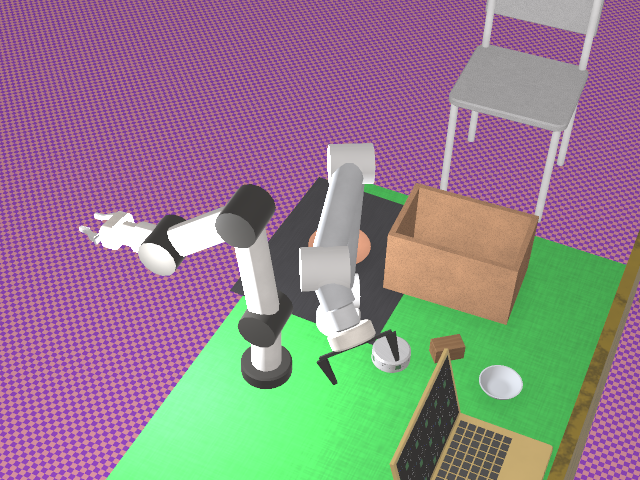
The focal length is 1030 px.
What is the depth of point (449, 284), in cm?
234.2
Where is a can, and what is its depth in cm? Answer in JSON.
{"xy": [386, 358], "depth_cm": 222.6}
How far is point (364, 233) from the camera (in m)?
2.542
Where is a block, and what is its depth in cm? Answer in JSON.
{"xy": [450, 343], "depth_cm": 225.6}
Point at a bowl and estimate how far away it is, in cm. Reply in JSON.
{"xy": [500, 382], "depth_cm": 222.5}
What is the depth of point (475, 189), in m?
4.074
